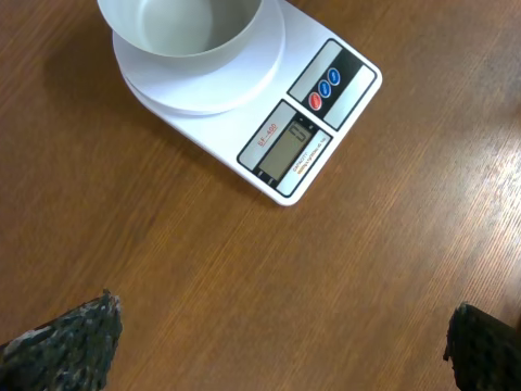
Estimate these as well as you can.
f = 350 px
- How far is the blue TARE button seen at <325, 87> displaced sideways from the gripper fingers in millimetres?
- right 31 millimeters
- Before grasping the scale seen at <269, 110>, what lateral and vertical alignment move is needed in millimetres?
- left 17 millimeters, up 6 millimeters
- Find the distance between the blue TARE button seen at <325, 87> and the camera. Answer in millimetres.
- 309 millimeters
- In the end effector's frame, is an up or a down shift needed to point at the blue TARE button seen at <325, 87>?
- up
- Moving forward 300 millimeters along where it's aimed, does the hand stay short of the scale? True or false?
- false
